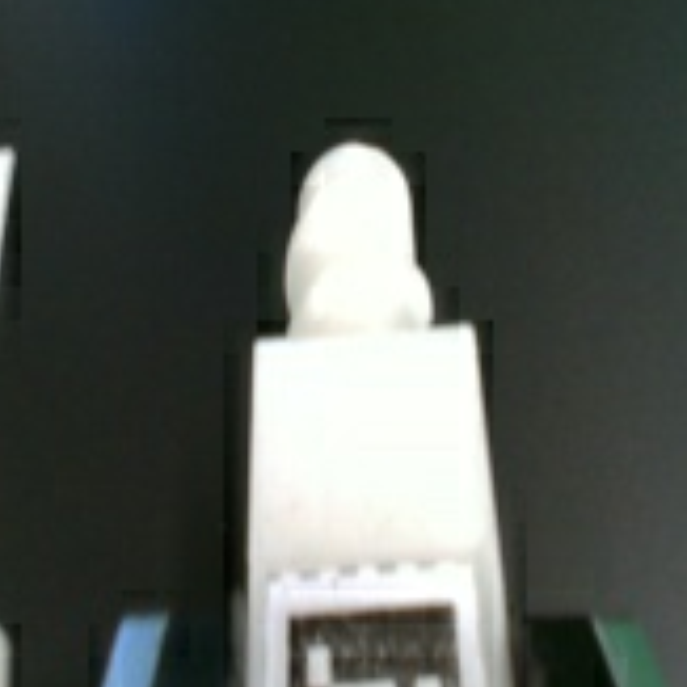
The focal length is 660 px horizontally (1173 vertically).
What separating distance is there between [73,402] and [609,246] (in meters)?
0.130

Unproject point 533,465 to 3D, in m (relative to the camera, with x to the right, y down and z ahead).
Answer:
(0.041, 0.015, 0.147)

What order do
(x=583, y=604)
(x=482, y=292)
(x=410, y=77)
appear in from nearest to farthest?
(x=583, y=604) → (x=482, y=292) → (x=410, y=77)

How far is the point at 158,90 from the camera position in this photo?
0.607 feet

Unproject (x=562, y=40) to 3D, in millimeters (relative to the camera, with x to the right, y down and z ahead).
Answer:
(62, -48, 189)

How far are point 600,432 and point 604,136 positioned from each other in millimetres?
52

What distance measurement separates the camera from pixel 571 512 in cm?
14.3

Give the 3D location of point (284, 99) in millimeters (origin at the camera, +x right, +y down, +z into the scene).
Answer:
(-16, -38, 183)

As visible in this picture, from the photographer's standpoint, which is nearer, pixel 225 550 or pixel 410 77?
pixel 225 550

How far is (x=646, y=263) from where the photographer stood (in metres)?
0.164

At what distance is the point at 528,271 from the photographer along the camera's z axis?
163mm

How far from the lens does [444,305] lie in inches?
6.31

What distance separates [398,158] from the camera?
6.92 inches

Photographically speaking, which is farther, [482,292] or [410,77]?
[410,77]

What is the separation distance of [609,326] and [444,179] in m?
0.045

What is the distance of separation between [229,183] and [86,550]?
0.207ft

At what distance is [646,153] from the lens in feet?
0.574

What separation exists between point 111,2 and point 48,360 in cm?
7.2

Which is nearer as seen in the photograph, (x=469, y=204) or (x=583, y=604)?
(x=583, y=604)

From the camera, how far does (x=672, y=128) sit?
0.582ft

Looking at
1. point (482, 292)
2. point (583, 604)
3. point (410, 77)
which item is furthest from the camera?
point (410, 77)

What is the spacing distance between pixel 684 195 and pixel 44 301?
16.0 centimetres

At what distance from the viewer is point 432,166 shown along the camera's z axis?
175mm
